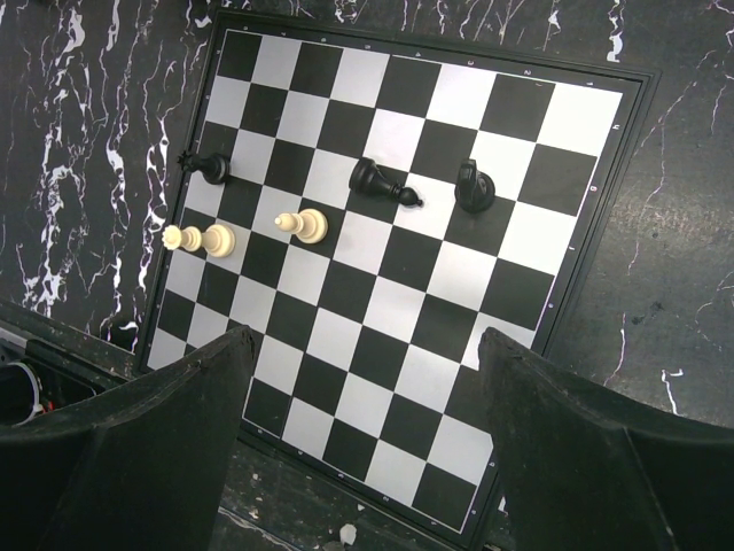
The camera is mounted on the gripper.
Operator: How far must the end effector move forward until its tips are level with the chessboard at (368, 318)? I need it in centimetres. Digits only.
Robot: 9.9
